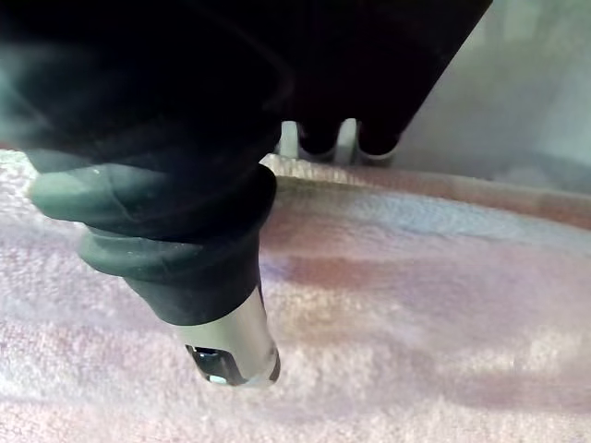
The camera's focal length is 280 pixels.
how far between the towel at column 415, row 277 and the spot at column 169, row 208 11.4 cm
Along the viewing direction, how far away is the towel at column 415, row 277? 13.0 cm
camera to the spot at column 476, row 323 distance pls 14.0 cm
